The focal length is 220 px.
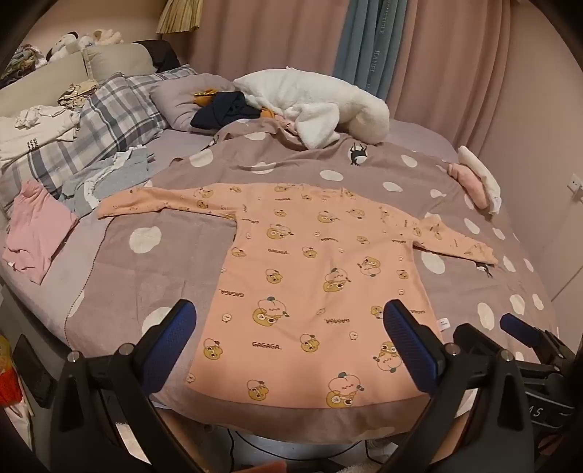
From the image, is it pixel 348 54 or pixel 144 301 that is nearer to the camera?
pixel 144 301

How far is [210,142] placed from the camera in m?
0.67

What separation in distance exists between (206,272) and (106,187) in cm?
39.6

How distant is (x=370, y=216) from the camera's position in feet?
1.59

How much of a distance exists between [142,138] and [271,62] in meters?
1.02

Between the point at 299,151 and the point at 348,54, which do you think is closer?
the point at 299,151

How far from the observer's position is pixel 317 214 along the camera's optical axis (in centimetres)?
45.0

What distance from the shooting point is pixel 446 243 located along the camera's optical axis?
18.25 inches

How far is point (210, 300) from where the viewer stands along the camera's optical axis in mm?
280

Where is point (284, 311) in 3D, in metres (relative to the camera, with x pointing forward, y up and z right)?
(0.285, -0.097, -0.010)

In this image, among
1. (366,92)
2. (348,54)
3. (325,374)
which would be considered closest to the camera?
(325,374)

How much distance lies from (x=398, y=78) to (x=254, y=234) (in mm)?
1395

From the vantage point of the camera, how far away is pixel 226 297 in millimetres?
284

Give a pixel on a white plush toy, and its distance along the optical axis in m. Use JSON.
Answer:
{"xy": [321, 106], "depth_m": 0.621}

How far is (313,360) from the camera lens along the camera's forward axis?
0.24 meters

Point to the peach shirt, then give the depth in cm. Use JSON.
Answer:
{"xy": [302, 277], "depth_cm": 33.4}

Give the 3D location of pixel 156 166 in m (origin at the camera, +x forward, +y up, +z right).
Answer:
(0.524, 0.202, -0.381)

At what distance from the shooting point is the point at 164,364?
6.9cm

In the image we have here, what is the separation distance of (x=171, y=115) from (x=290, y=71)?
1.612ft

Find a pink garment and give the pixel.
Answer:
(36, 233)
